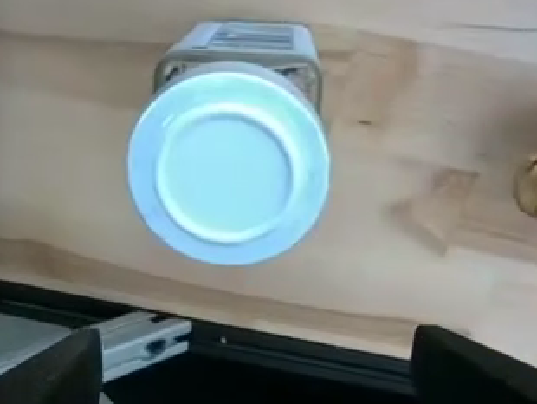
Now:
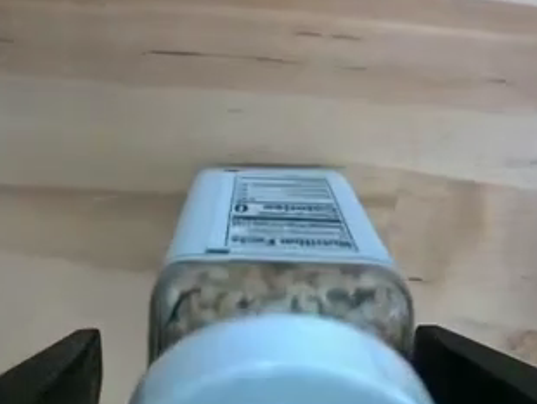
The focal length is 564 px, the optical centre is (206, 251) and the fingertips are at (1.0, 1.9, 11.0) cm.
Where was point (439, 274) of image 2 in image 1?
[381, 118]
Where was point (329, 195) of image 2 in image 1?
[289, 33]
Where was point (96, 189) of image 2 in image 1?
[116, 40]
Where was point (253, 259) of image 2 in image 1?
[223, 51]
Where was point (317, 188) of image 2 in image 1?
[283, 30]
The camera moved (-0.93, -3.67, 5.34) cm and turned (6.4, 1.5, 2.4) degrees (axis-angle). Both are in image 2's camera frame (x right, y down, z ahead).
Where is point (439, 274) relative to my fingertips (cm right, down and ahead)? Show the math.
Same point in image 1: (381, 118)
Lens distortion: small
Corrected for the turn = (381, 118) rotated by (-6.4, -1.5, -2.4) degrees = (357, 177)
Disparity in y = 177 - 274 = -97 px
Pixels from centre = 177 - 251 = -74 px
Depth = (focal length * move down - pixels from centre * move ahead) / disparity = (564 * (-3.67) - (-74) * 5.34) / (-97) = (-2069.88 - (-395.16)) / (-97) = -1674.72 / (-97) = 17.3 cm
Right of the camera = (x - centre x) * depth / focal length = (439 - 206) * 17.3 / 564 = 7.1 cm
Down from the camera = (y - centre y) * depth / focal length = (274 - 251) * 17.3 / 564 = 0.7 cm
From the fingertips = (right, down, depth) - fingertips = (7.1, 0.7, 17.3) - (1.0, 1.9, 11.0) = (6.1, -1.2, 6.3) cm
Between the fingers? no
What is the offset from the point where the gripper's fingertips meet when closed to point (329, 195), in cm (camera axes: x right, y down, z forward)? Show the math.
Same point in image 1: (289, 33)
Lens distortion: small
Corrected for the turn = (289, 33) rotated by (-6.4, -1.5, -2.4) degrees = (264, 100)
Disparity in y = 100 - 195 = -95 px
Pixels from centre = 100 - 251 = -151 px
Depth = (focal length * move down - pixels from centre * move ahead) / disparity = (564 * (-3.67) - (-151) * 5.34) / (-95) = (-2069.88 - (-806.34)) / (-95) = -1263.54 / (-95) = 13.3 cm
Right of the camera = (x - centre x) * depth / focal length = (329 - 206) * 13.3 / 564 = 2.9 cm
Down from the camera = (y - centre y) * depth / focal length = (195 - 251) * 13.3 / 564 = -1.3 cm
From the fingertips = (right, down, depth) - fingertips = (2.9, -1.3, 13.3) - (1.0, 1.9, 11.0) = (1.9, -3.2, 2.3) cm
Between the fingers? no
